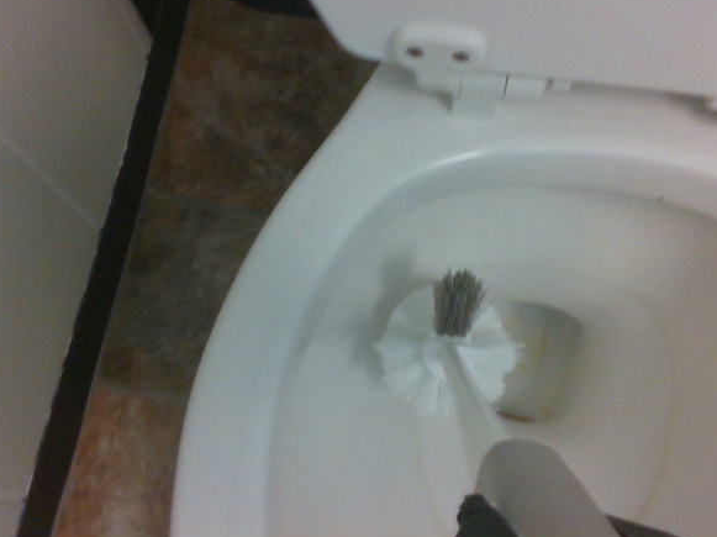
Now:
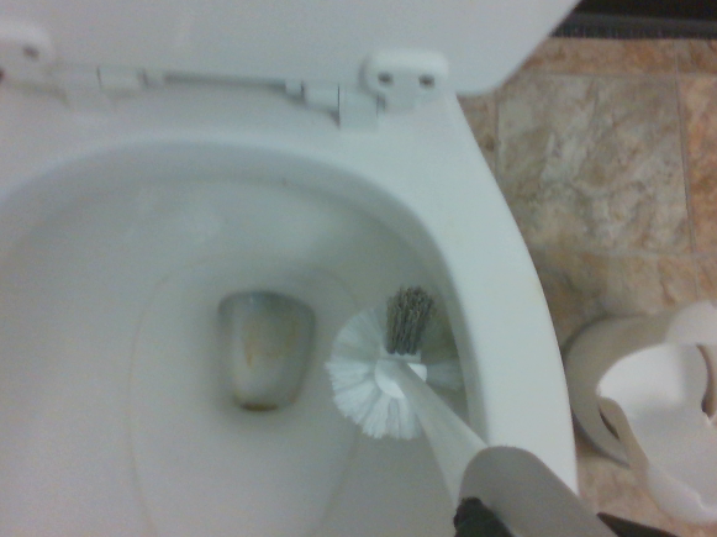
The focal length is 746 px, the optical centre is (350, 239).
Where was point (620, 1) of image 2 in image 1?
out of view
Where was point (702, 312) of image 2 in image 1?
out of view
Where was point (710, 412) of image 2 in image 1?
out of view
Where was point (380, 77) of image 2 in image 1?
out of view
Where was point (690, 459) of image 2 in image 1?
out of view
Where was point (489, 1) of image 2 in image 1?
out of view
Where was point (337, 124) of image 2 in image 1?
out of view
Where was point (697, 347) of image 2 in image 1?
out of view
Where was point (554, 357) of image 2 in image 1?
out of view
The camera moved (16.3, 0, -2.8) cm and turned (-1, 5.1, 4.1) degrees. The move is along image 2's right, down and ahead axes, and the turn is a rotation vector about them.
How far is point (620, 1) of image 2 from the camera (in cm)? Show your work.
Same point in image 1: out of view, so can't triangulate
Estimated depth ≈ 84.3 cm
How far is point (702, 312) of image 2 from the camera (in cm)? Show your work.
Same point in image 1: out of view, so can't triangulate
Estimated depth ≈ 57.5 cm
